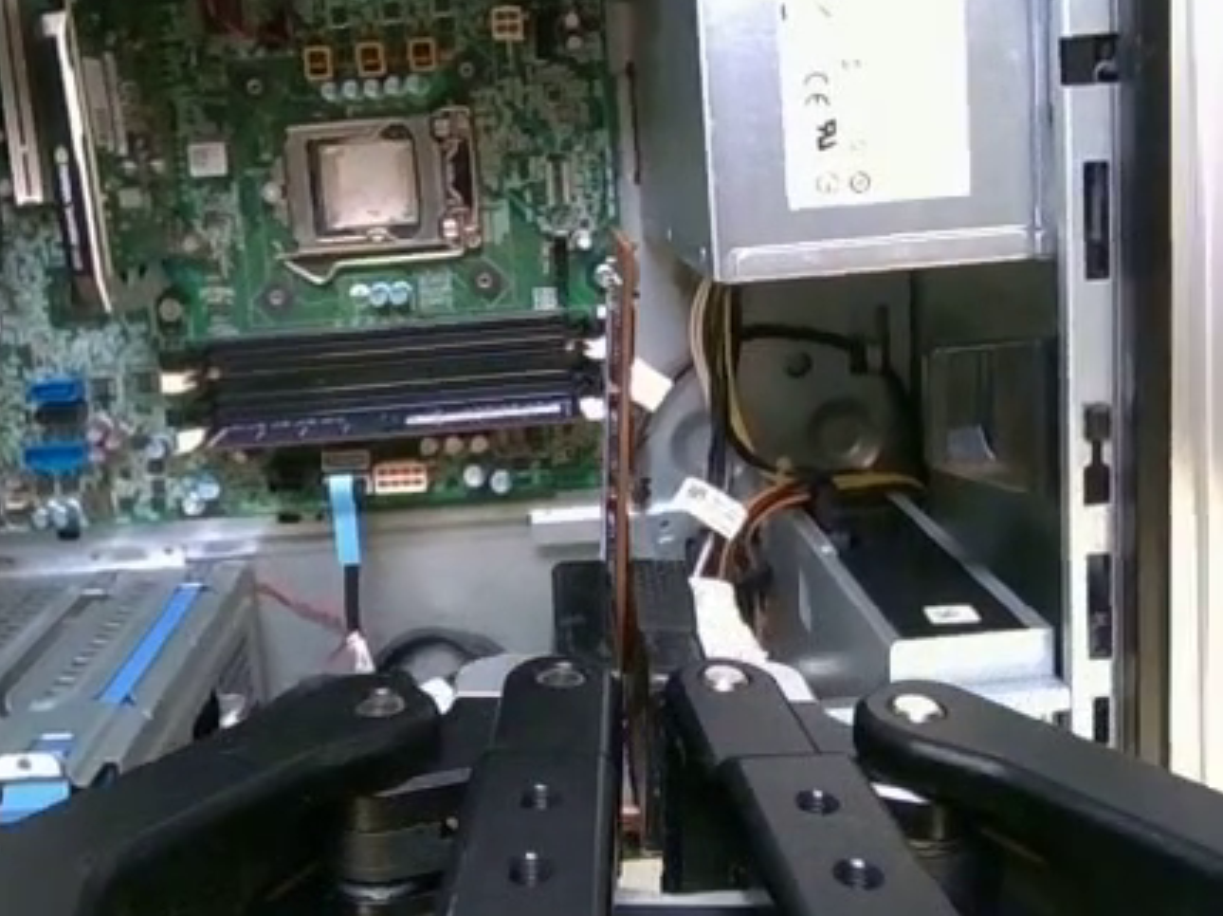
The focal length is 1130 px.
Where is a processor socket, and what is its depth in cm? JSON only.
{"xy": [385, 186], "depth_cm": 39.7}
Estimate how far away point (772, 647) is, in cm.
42.1
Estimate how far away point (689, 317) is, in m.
0.405
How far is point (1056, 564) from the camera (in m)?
0.273
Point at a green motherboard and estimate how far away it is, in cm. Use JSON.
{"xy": [271, 44], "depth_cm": 39.4}
